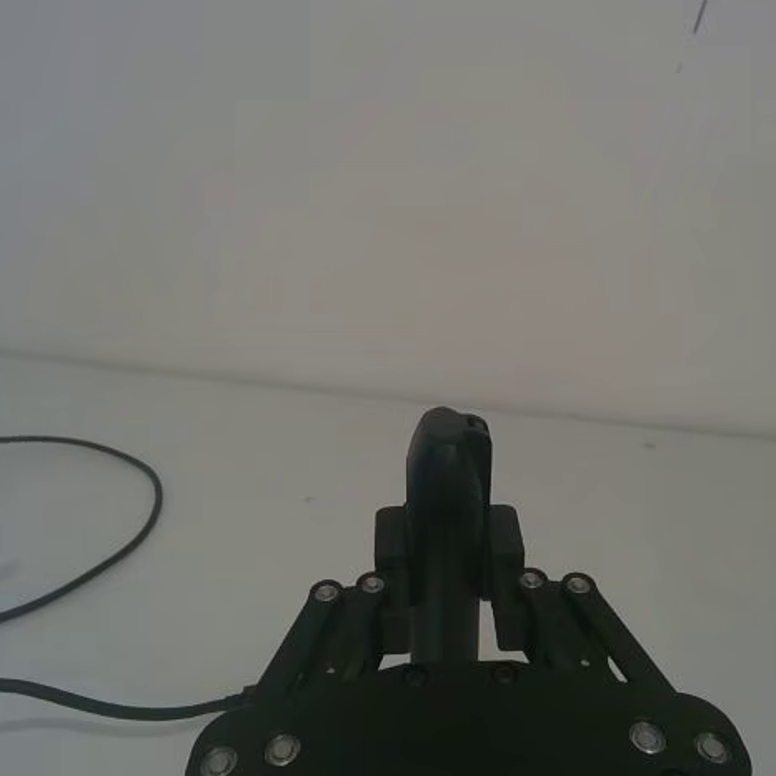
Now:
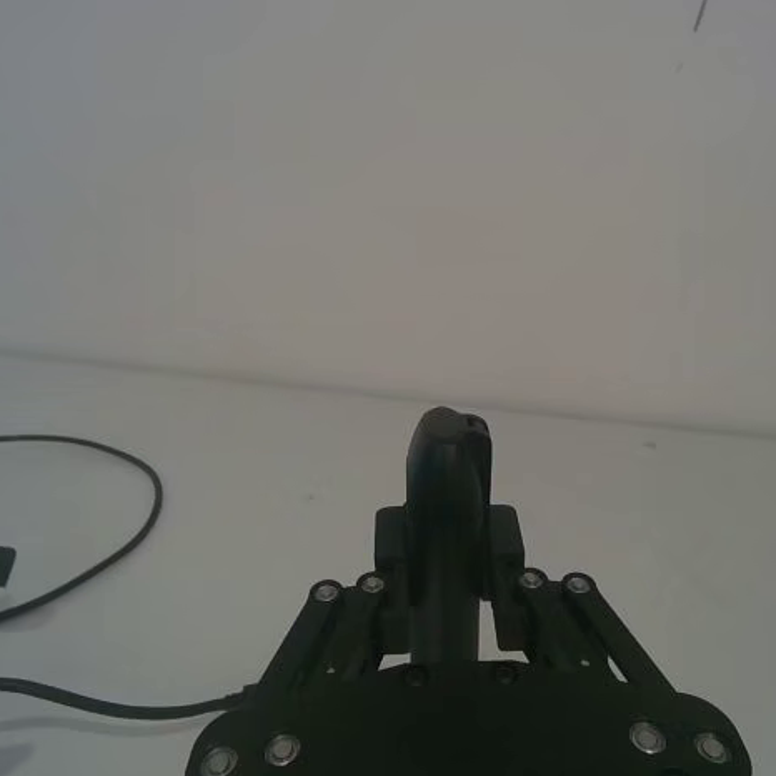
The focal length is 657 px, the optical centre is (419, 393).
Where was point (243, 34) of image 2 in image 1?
[244, 36]
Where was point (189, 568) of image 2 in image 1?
[188, 569]
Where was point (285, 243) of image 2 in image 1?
[286, 245]
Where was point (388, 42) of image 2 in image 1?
[388, 44]
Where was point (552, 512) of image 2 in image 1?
[552, 513]
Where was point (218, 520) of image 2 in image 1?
[219, 521]
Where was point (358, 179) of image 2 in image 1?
[359, 180]
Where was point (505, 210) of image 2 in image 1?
[505, 212]
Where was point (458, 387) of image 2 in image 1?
[459, 388]
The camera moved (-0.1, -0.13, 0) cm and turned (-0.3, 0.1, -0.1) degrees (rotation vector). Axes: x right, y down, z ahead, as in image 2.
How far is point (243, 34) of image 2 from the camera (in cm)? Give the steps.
In image 1: (244, 36)
Lens distortion: small
Without the rotation = (244, 36) rotated by (0.3, -0.1, 0.1) degrees = (243, 31)
Disparity in y = 31 − 34 = -3 px, too small to triangulate
Estimated depth ≈ 48.0 cm
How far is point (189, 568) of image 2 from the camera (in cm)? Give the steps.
In image 1: (188, 569)
Lens distortion: small
Without the rotation = (188, 569) rotated by (0.3, -0.1, 0.1) degrees = (187, 565)
Disparity in y = 565 − 568 = -3 px, too small to triangulate
Estimated depth ≈ 35.7 cm
